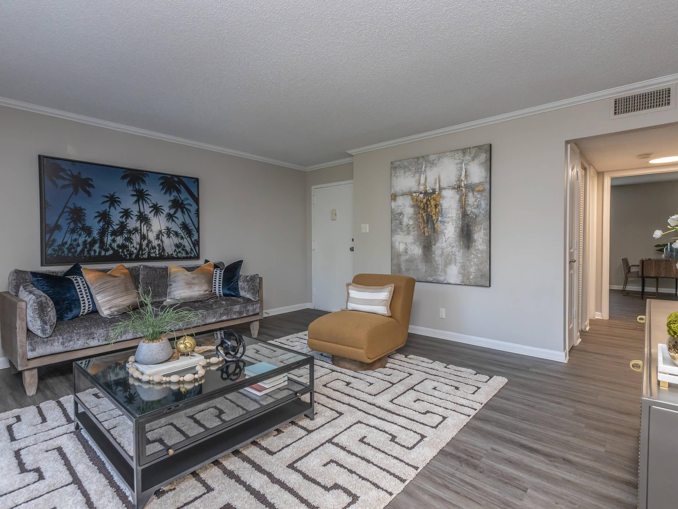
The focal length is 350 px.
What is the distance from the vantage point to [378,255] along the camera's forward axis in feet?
15.7

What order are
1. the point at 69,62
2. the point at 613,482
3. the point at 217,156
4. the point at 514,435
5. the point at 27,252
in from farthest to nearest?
the point at 217,156 → the point at 27,252 → the point at 69,62 → the point at 514,435 → the point at 613,482

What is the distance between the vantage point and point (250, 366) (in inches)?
84.1

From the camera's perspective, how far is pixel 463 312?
4040 millimetres

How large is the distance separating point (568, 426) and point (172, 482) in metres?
2.28

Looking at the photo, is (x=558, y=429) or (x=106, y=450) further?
(x=558, y=429)

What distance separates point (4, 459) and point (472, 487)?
7.75 feet

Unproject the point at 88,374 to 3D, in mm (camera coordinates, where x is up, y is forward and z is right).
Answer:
(-661, 1930, -1385)

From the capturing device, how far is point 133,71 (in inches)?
104

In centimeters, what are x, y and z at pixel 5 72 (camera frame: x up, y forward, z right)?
(137, 263, -252)

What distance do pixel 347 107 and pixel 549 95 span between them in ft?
5.94

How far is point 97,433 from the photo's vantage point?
1.94m

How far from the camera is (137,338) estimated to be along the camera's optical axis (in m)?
3.23

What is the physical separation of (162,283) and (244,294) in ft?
2.96

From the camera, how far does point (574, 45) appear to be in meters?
2.37

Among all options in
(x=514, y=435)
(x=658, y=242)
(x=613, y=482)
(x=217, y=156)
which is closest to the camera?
(x=613, y=482)

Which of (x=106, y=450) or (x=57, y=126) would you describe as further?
(x=57, y=126)

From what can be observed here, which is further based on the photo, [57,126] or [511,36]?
[57,126]

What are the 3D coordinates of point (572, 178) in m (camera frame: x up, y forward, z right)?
(0.79, 3.71, 2.43)

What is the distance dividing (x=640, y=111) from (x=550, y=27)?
1.48 meters

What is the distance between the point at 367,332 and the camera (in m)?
2.95

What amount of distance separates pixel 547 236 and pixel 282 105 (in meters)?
2.86

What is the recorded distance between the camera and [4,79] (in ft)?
9.00
